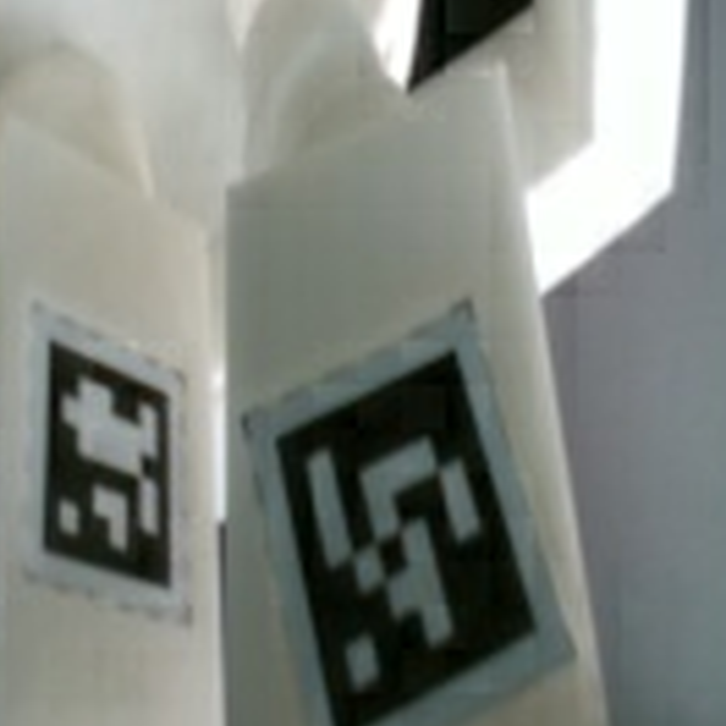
**Where along the depth axis is point column 530, row 118, counting from the camera? In centimetres, please. Round it. Digits only.**
19

**What's the distance to point column 530, row 145 from the camera position? In centimetres, please. Round it. Digits only.**
18

**Point column 52, row 57 — depth? In centimetres, please. Round it. Digits only.**
16

**Measured from the camera, is point column 596, row 437 farther than point column 723, row 723?**
Nope

**Is point column 701, row 646 further back in the scene than point column 712, row 211?**
Yep

**Give an estimate of the distance between point column 530, row 145 and point column 701, row 646. In centimetres, please. Round it. Digits only.**
22

